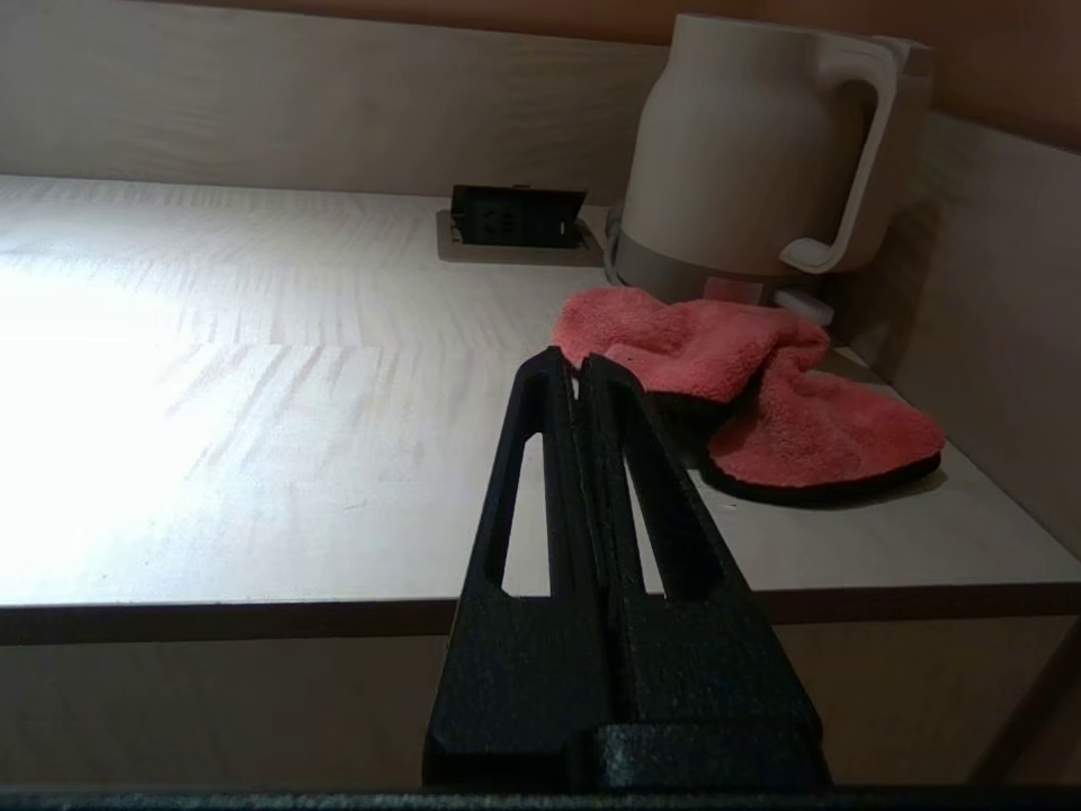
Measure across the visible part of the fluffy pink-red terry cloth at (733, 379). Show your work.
Physical size: about 17.9 cm
Opposite edges: (622, 287), (872, 494)
Size in the image = sqrt((872 - 622)^2 + (494 - 287)^2) = 325 px
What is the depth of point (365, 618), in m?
0.269
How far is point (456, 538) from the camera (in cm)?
30.0
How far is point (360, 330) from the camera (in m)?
0.454
